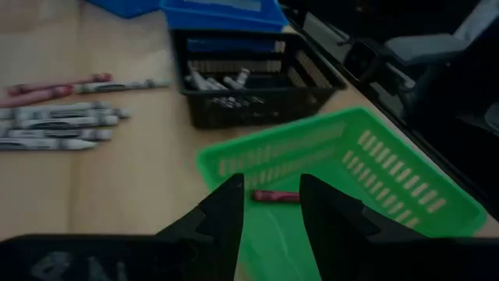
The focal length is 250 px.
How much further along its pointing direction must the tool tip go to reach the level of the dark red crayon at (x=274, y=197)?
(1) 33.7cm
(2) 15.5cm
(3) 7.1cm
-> (3) 7.1cm
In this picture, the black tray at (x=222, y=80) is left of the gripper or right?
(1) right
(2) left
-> (2) left
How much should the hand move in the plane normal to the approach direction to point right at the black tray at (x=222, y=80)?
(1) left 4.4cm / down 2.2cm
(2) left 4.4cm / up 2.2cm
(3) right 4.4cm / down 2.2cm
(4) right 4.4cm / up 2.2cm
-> (2) left 4.4cm / up 2.2cm
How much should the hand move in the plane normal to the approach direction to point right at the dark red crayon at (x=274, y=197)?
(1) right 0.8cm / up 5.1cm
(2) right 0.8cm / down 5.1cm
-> (2) right 0.8cm / down 5.1cm
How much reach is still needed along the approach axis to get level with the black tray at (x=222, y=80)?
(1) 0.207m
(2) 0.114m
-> (1) 0.207m
